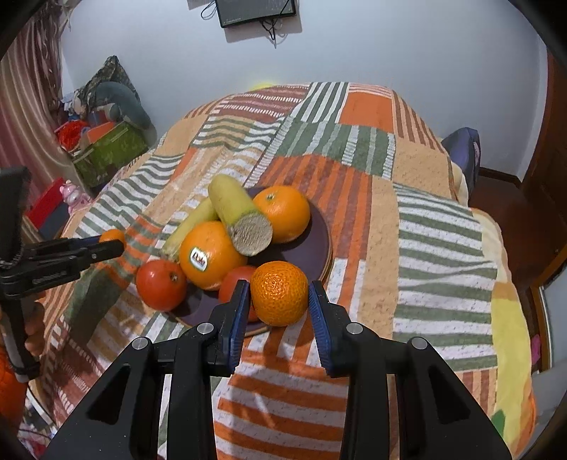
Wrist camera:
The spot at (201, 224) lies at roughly twenty centimetres from the camera.
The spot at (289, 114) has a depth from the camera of forty-one centimetres.
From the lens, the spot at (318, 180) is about thirty-one centimetres away.
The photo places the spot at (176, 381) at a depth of five centimetres.
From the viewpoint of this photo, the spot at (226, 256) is eighteen centimetres away.
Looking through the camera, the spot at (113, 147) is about one hundred seven centimetres away.
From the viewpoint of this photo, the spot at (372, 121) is thirty-eight centimetres away.
